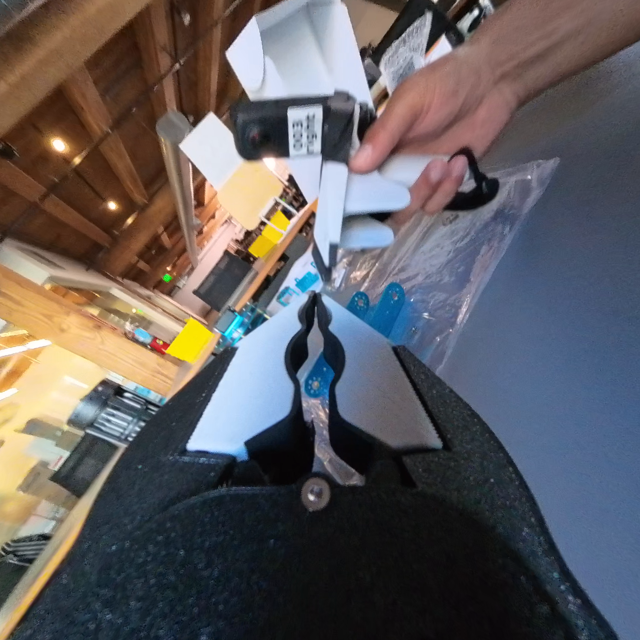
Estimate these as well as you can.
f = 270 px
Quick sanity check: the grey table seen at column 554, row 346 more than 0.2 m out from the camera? No
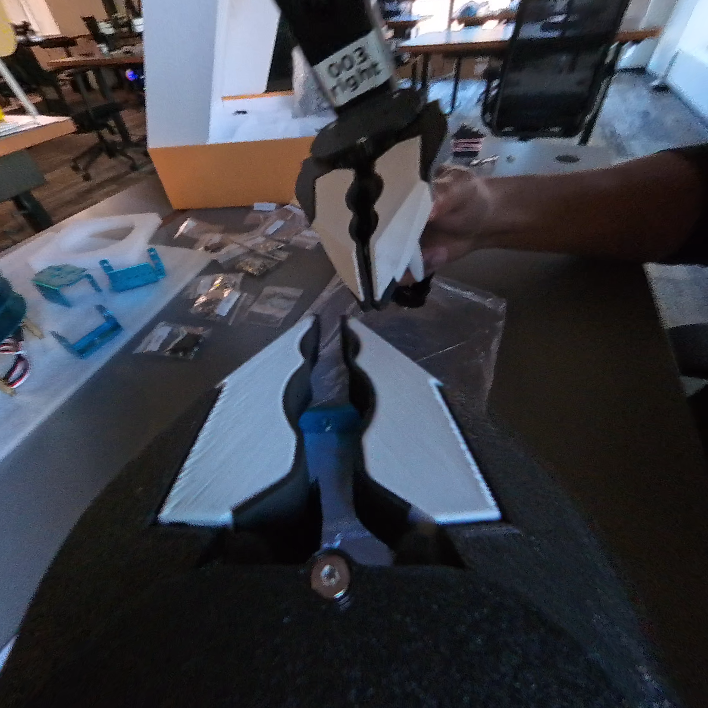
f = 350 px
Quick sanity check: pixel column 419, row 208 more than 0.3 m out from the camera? No
